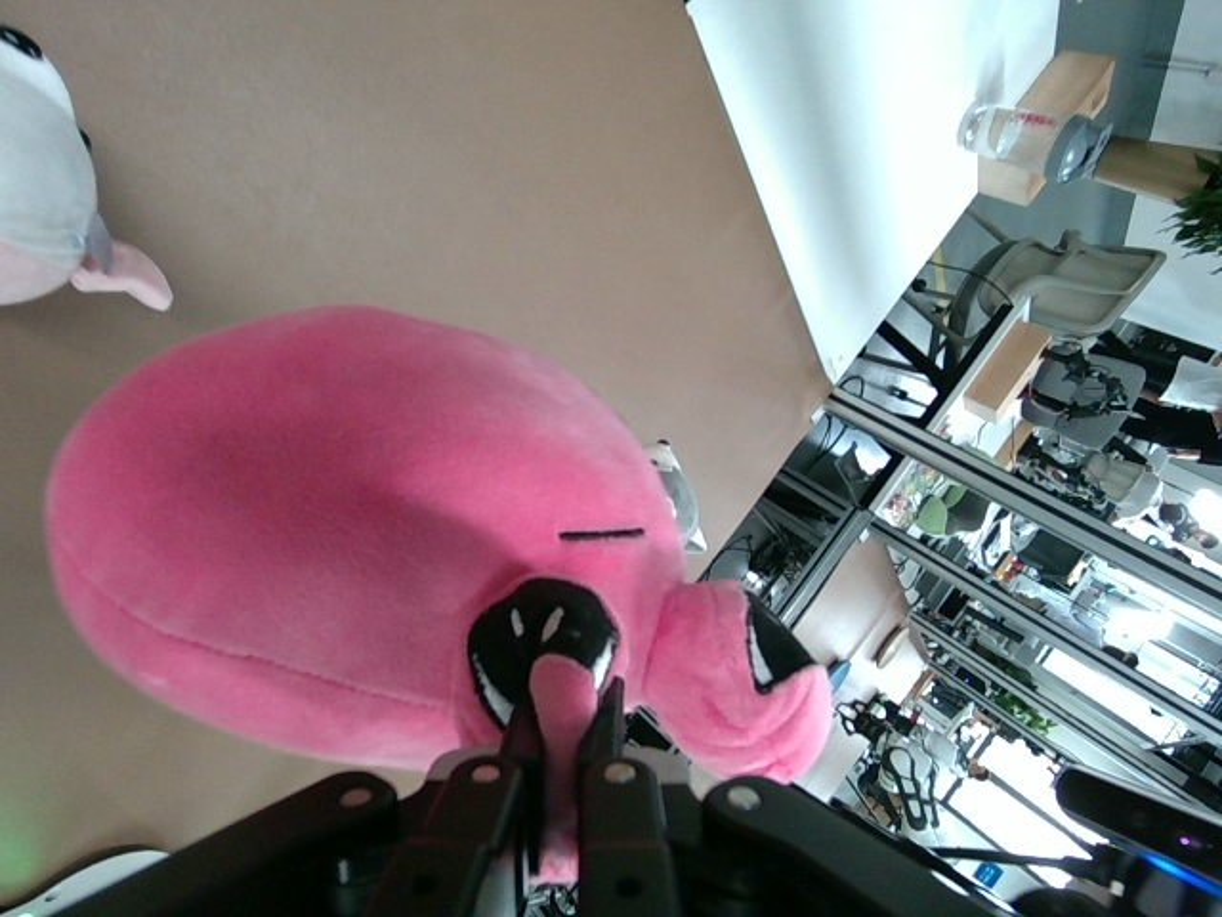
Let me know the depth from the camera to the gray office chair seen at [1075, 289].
That's 1927 millimetres.

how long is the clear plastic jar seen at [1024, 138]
My estimate is 128 millimetres.

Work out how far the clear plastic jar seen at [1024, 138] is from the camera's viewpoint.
Its depth is about 1035 millimetres.

